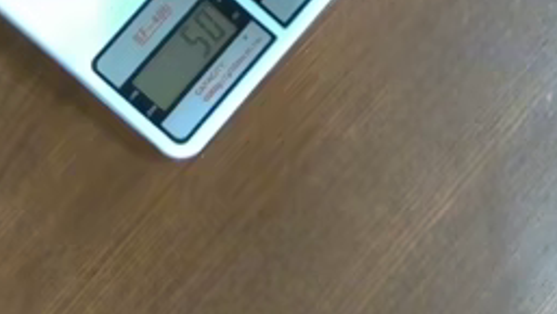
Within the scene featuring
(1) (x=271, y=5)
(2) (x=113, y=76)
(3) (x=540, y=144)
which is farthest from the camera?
(3) (x=540, y=144)

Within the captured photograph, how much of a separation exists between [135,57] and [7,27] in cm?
7.0

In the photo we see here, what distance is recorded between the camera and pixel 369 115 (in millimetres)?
345

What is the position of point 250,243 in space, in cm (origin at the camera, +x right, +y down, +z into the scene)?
(-1.4, 4.0, 32.6)

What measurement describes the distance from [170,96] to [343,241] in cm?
10.4

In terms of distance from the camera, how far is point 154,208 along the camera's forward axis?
0.32 m

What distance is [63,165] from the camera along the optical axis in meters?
0.32

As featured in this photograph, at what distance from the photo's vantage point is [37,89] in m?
0.32

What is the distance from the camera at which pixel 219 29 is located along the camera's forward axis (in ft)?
1.06

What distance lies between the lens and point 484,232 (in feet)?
1.13

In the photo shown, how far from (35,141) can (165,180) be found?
6.4 cm

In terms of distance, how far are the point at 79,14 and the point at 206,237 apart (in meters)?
0.12

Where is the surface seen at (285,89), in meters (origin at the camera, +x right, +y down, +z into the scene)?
(0.002, -0.032, 0.342)

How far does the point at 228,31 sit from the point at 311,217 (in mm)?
94

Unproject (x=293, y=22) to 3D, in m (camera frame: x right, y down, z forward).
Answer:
(0.006, -0.062, 0.332)

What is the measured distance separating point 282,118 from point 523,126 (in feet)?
0.38

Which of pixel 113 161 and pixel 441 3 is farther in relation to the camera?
pixel 441 3

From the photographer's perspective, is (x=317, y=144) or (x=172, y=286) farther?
(x=317, y=144)

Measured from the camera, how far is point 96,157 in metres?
0.32

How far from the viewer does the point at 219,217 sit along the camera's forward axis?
326mm

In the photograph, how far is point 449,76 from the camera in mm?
355

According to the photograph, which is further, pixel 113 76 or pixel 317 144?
pixel 317 144

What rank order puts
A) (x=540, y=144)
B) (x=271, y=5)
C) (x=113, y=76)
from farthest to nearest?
1. (x=540, y=144)
2. (x=271, y=5)
3. (x=113, y=76)
